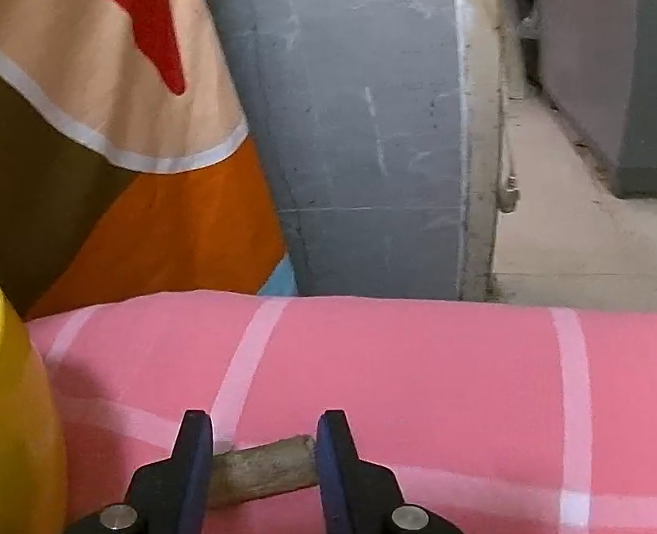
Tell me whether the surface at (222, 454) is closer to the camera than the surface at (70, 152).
Yes
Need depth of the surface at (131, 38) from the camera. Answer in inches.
9.3 inches
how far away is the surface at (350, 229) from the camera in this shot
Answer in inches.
23.7 inches
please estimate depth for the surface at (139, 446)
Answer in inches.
4.9 inches
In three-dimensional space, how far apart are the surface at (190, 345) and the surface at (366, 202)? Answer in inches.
17.3 inches
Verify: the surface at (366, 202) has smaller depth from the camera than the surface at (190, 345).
No
